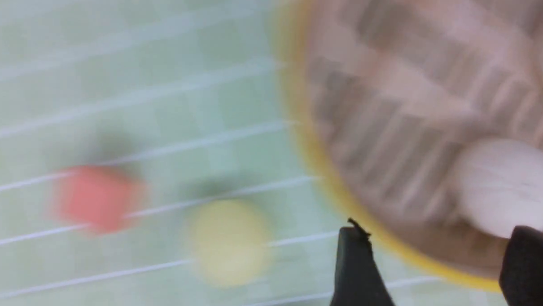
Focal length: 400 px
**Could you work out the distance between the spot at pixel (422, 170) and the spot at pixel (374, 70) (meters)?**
The distance is about 0.065 m.

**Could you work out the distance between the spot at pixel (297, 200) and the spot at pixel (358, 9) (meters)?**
The distance is about 0.127 m.

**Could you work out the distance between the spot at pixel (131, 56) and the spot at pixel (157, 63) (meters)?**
The distance is about 0.019 m.

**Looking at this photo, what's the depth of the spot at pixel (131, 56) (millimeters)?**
Estimated at 285 mm.

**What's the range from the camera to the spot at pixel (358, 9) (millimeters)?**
236 mm from the camera.

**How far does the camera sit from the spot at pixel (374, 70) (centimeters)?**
23.7 cm from the camera.

